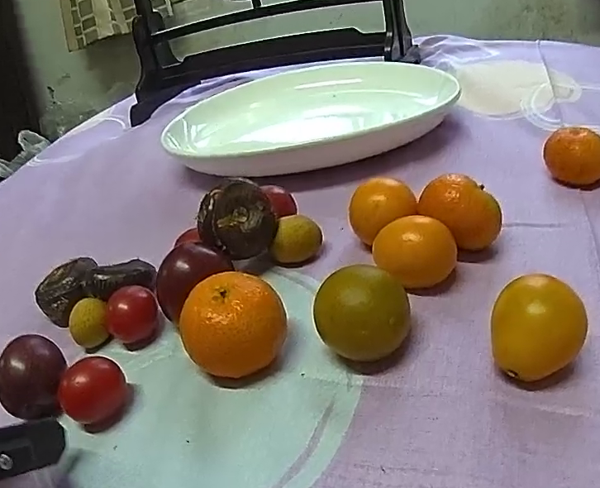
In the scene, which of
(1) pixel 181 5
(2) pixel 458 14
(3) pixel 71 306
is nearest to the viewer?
(3) pixel 71 306

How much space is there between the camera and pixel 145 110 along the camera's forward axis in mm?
674

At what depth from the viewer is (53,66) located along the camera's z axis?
1544 millimetres

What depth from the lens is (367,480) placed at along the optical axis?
15.4 centimetres

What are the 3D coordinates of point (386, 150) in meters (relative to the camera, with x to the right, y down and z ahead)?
(0.059, -0.067, 0.354)

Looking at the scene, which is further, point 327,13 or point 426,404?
point 327,13

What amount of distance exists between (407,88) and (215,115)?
0.188m

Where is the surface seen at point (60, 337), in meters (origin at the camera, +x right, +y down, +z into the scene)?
(-0.142, 0.047, 0.273)

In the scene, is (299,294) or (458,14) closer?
(299,294)

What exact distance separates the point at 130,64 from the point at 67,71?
0.290 metres

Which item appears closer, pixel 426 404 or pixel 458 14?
pixel 426 404

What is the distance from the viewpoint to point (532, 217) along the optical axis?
0.270m

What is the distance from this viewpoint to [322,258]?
0.897ft

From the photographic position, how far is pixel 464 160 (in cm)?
34.8

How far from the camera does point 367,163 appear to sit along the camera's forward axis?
0.366 metres

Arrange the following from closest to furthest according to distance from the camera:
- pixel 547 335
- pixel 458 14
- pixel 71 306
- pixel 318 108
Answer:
pixel 547 335
pixel 71 306
pixel 318 108
pixel 458 14

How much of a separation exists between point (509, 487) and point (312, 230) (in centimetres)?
16.6

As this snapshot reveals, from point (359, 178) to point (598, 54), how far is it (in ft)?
1.365

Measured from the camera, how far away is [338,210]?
0.316m

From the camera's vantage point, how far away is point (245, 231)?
257 mm

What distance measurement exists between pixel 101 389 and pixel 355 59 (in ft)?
1.751

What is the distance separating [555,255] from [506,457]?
0.419 feet

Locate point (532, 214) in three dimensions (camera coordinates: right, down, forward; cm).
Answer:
(13.2, -2.2, 27.4)
